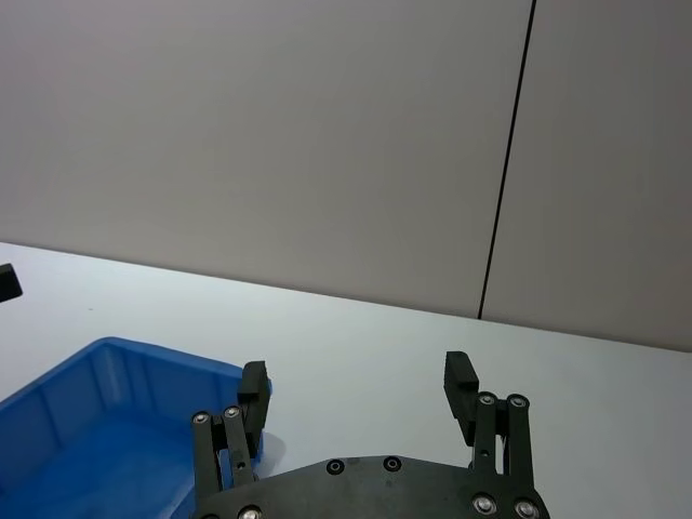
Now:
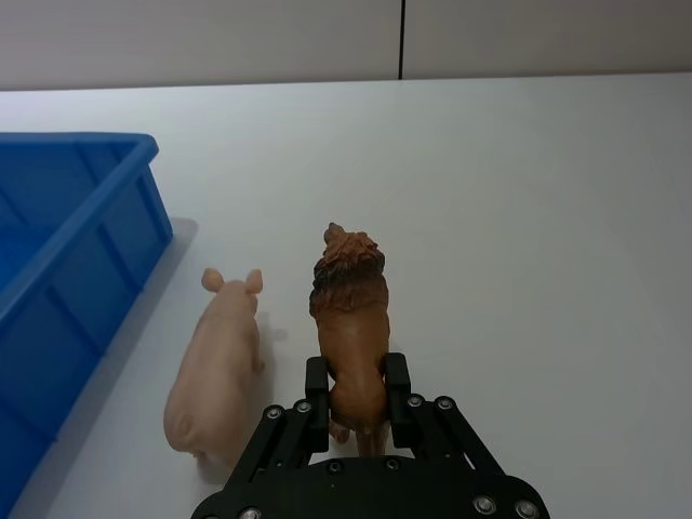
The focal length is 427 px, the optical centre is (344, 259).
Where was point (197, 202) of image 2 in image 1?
[288, 418]
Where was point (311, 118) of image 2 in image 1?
[396, 345]
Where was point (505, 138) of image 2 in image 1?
[572, 404]
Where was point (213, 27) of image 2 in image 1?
[329, 252]
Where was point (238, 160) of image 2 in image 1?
[328, 379]
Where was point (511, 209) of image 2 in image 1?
[571, 493]
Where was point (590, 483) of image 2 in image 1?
out of view
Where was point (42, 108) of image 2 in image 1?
[186, 292]
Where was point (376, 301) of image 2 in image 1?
out of view
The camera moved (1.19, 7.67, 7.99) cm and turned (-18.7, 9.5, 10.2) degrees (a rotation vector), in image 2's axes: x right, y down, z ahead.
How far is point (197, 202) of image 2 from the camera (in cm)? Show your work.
Match in image 1: (288, 418)
Lens distortion: small
With the camera's turn undone = (288, 418) rotated by (18.7, -9.5, -10.2) degrees = (236, 288)
Parallax in y = 288 - 202 = 86 px
Pixels from centre = 288 - 259 = 29 px
Depth = (focal length * move down - pixels from centre * move ahead) / parallax = (427 * 7.67 - 29 * 7.99) / 86 = (3275.09 - 231.71) / 86 = 3043.38 / 86 = 35.4 cm
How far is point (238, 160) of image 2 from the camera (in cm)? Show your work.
Match in image 1: (328, 379)
Lens distortion: small
With the camera's turn undone = (328, 379) rotated by (18.7, -9.5, -10.2) degrees = (267, 245)
Parallax in y = 245 - 160 = 85 px
Pixels from centre = 245 - 259 = -14 px
Depth = (focal length * move down - pixels from centre * move ahead) / parallax = (427 * 7.67 - (-14) * 7.99) / 85 = (3275.09 - (-111.86)) / 85 = 3386.95 / 85 = 39.8 cm
